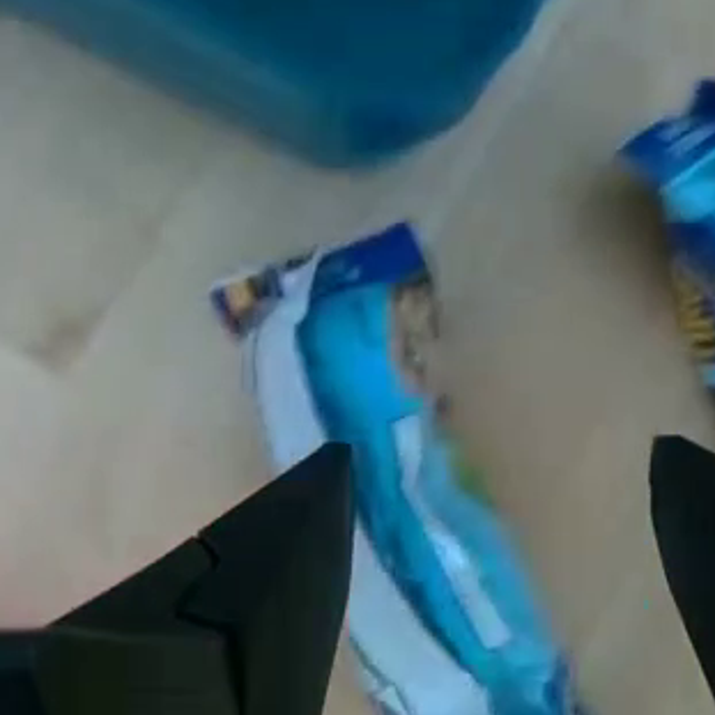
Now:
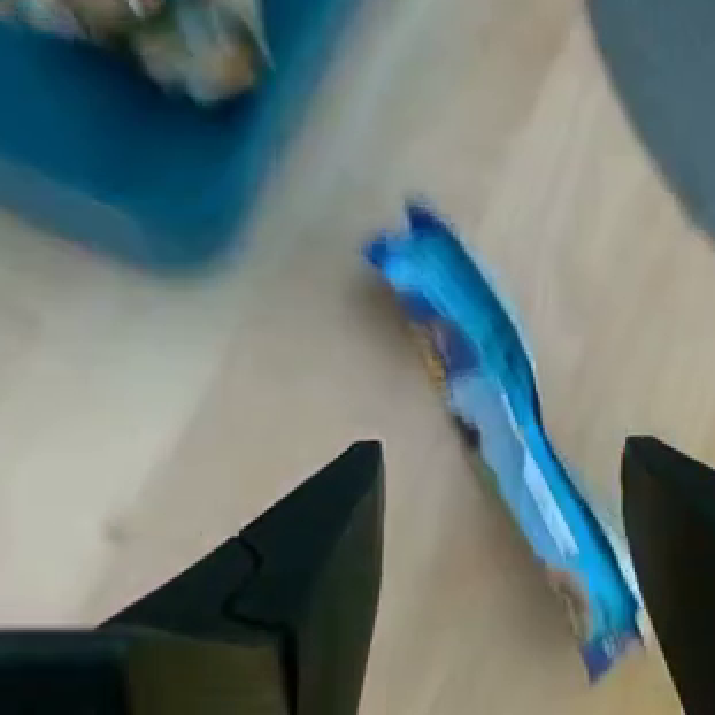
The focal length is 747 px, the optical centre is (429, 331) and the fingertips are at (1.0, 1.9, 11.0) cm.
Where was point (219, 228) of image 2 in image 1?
[431, 120]
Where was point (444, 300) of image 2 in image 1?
out of view
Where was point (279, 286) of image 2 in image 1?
[487, 182]
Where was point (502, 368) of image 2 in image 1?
out of view
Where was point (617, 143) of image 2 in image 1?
out of view
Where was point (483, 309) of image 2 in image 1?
out of view
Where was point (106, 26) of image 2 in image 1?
out of view
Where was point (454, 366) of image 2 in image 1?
out of view
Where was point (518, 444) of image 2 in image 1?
out of view
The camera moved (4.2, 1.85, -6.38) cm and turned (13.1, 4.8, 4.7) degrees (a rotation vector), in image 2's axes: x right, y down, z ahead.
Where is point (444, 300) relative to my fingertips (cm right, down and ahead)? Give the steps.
Match in image 1: out of view, so can't triangulate
Estimated depth ≈ 20.1 cm
Right of the camera = (x - centre x) * depth / focal length = (444 - 429) * 20.1 / 747 = 0.4 cm
Down from the camera = (y - centre y) * depth / focal length = (300 - 331) * 20.1 / 747 = -0.8 cm
Offset = (right, down, depth) - fingertips = (0.4, -0.8, 20.1) - (1.0, 1.9, 11.0) = (-0.6, -2.7, 9.1) cm
Would closing now pinch that exact spot? no
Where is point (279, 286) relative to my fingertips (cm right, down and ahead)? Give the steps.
Match in image 1: (487, 182)
Lens distortion: small
Without the rotation = (487, 182) rotated by (-13.1, -4.8, -4.7) degrees = (418, 353)
Shift in x = 418 - 279 = 139 px
Pixels from centre = 418 - 429 = -11 px
Depth = (focal length * move right - pixels from centre * move ahead) / shift = (747 * 4.2 - (-11) * (-6.38)) / 139 = (3137.4 - 70.18) / 139 = 3067.22 / 139 = 22.1 cm
Right of the camera = (x - centre x) * depth / focal length = (279 - 429) * 22.1 / 747 = -4.4 cm
Down from the camera = (y - centre y) * depth / focal length = (286 - 331) * 22.1 / 747 = -1.3 cm
Offset = (right, down, depth) - fingertips = (-4.4, -1.3, 22.1) - (1.0, 1.9, 11.0) = (-5.4, -3.2, 11.1) cm
Would closing now pinch that exact spot? no
